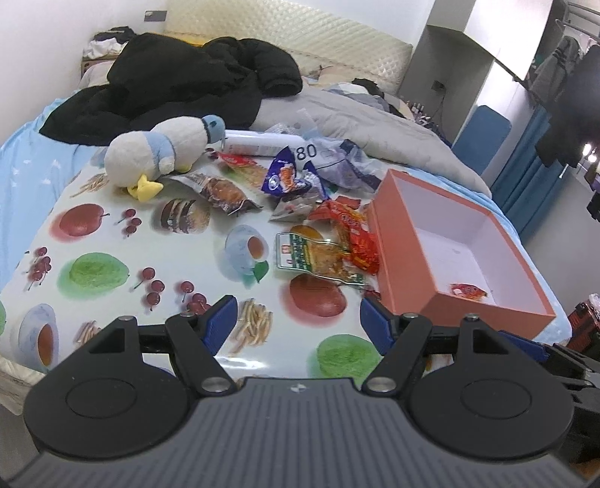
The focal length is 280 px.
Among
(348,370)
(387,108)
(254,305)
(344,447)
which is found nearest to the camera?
(344,447)

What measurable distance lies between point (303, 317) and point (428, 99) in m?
2.324

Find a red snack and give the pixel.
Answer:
[469, 291]

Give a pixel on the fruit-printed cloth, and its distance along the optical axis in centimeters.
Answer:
[94,277], 29.8 centimeters

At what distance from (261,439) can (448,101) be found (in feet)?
8.111

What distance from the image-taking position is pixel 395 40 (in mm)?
1656

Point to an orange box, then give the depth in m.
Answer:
(403, 240), 0.405 m

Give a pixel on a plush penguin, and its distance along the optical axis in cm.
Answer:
(165, 150), 42.8 cm

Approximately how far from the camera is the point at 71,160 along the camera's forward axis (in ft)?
1.476

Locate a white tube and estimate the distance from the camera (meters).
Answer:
(262, 144), 0.636 meters

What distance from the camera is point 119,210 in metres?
0.407

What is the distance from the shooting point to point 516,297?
430 mm

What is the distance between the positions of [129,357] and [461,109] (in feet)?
7.710

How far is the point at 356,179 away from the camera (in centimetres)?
63.2

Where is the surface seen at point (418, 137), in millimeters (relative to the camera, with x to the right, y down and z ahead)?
(500, -412, 1053)

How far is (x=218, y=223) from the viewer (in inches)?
18.06

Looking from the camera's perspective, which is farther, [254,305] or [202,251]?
[202,251]

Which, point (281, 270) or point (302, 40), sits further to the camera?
point (302, 40)

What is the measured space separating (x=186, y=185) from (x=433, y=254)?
0.534 metres

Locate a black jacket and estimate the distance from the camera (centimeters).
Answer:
(180, 83), 59.9 centimeters

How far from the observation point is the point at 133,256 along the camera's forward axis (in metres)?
0.350

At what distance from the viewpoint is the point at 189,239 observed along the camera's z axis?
0.411m

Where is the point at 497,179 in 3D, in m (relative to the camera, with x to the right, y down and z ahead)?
(1.861, -0.529, 2.127)
